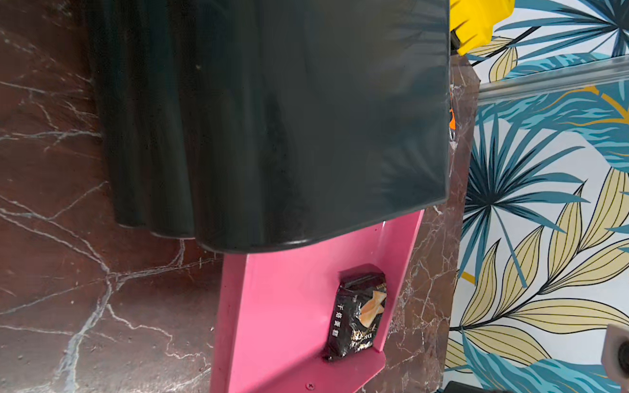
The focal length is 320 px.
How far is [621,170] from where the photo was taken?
0.623m

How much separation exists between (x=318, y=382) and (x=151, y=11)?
9.73 inches

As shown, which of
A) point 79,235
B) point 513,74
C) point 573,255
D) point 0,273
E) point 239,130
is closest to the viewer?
point 239,130

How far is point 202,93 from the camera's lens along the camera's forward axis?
0.421 ft

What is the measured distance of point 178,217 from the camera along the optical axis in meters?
0.169

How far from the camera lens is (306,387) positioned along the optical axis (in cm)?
23.8

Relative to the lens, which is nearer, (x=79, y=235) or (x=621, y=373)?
(x=621, y=373)

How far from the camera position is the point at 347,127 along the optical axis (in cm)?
15.0

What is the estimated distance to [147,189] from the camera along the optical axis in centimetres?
18.5

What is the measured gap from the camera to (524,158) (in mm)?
754

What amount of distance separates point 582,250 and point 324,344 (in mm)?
655

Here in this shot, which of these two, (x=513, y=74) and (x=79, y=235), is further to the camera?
(x=513, y=74)

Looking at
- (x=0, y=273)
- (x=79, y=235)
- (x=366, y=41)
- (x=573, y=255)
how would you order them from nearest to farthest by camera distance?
(x=366, y=41) → (x=0, y=273) → (x=79, y=235) → (x=573, y=255)

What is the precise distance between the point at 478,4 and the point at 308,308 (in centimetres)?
32.7

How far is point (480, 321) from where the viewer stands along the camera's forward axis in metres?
0.733

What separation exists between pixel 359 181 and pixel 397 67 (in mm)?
68

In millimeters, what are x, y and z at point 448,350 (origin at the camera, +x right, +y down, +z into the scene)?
(339, 365, 773)

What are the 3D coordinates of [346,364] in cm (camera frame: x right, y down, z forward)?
(2.8, 13.7, 27.0)

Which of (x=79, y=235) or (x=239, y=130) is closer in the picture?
(x=239, y=130)

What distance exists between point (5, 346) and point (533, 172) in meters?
0.894

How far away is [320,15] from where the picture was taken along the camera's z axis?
0.452 ft

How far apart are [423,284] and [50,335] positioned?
0.571 m

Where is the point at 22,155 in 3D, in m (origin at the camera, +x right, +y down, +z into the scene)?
(-0.181, -0.023, 0.215)
